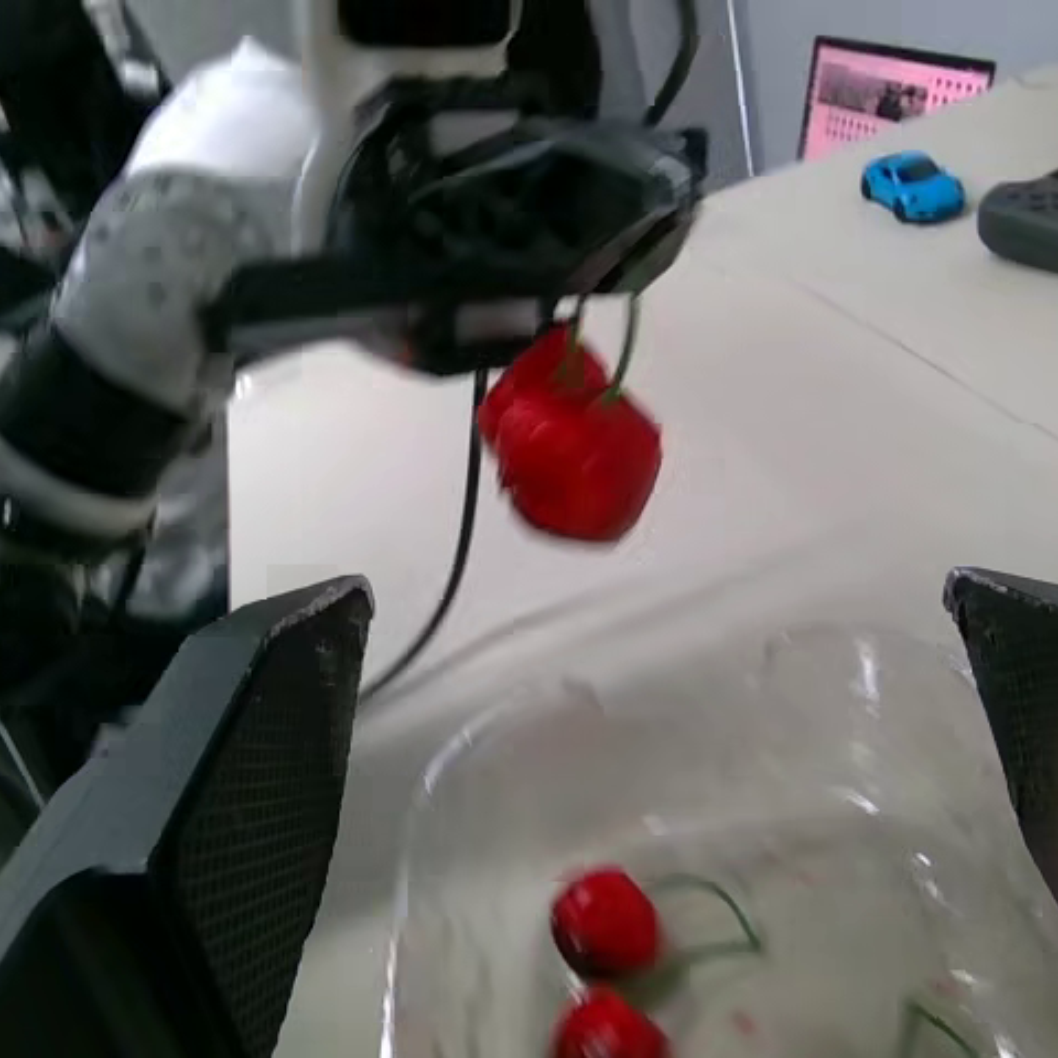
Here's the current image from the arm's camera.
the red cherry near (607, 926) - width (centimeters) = 3.0
